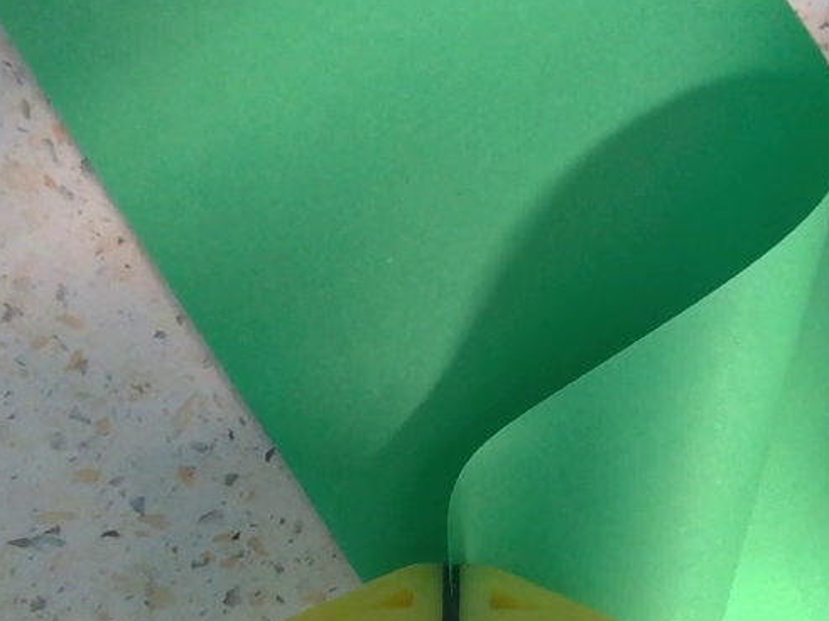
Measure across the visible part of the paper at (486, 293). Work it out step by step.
Real size ≈ 10.1 cm
Edges: (270, 435), (828, 70)
Size in pixels = sqrt((828 - 270)^2 + (435 - 70)^2) = 667 px
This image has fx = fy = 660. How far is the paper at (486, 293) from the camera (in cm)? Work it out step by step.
Depth = focal length * real size / size in pixels = 660 * 10.1 / 667 = 10.0 cm
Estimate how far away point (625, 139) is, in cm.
9.8
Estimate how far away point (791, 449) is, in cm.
10.9
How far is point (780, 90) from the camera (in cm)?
10.0
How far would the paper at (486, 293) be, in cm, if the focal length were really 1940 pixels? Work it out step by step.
Depth = focal length * real size / size in pixels = 1940 * 10.1 / 667 = 29.4 cm
